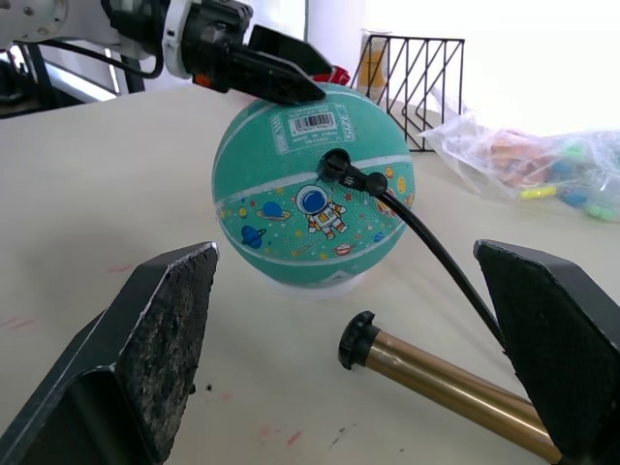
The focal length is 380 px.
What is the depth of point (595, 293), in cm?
6.9
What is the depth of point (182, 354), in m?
0.078
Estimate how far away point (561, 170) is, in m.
0.512
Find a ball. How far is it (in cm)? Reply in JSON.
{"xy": [311, 190], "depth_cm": 25.6}
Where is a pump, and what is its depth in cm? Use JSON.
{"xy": [446, 373], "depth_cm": 25.3}
